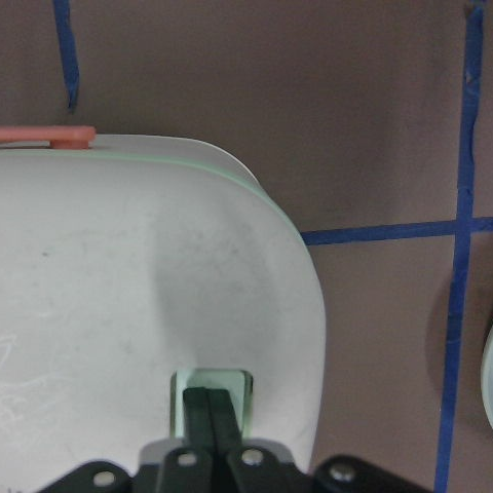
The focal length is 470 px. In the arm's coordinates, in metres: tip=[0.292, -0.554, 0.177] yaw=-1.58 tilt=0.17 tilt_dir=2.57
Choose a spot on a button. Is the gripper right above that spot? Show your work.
Button: pixel (212, 378)
Spot straight below the gripper: (214, 269)
Error right in the image ~ 0.002 m
Error up in the image ~ 0.021 m, after correcting for the viewing angle (in raw pixels, the point is below the landing spot)
Image right, in the arm's axes = (cos(yaw), sin(yaw)) = (cos(-1.58), sin(-1.58)) = (-0.009, -1.000)
Image up, in the arm's axes = (-sin(yaw), cos(yaw)) = (1.000, -0.009)
Move = error right * image right + error up * image up = 0.002 * (-0.009, -1.000) + 0.021 * (1.000, -0.009) = (0.021, -0.002) m
Target = tip + move = (0.292, -0.554) + (0.021, -0.002) = (0.313, -0.556) m
Distance to move = sqrt(0.021**2 + (-0.002)**2) = 0.021 m
Lined up (within 0.02 m)? 0.021 >= 0.02, so no
